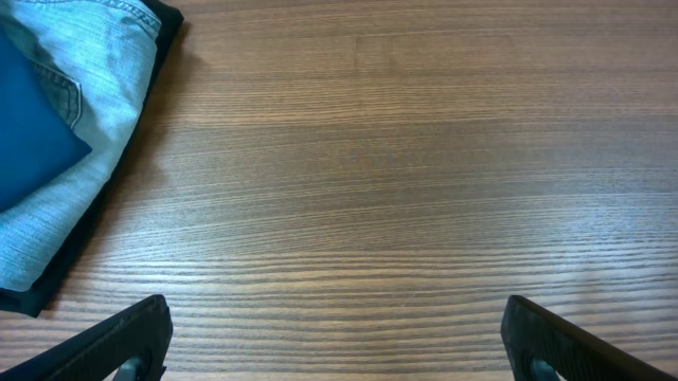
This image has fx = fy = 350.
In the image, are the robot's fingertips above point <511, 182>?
No.
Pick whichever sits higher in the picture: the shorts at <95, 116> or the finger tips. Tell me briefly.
The shorts at <95, 116> is higher in the picture.
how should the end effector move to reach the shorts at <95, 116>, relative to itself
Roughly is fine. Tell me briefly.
Estimate: 19 cm to the left, 1 cm up and 19 cm forward.
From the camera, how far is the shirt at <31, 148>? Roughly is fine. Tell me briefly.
It's roughly 22 cm from the lens.
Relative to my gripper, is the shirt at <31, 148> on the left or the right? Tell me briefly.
Left!
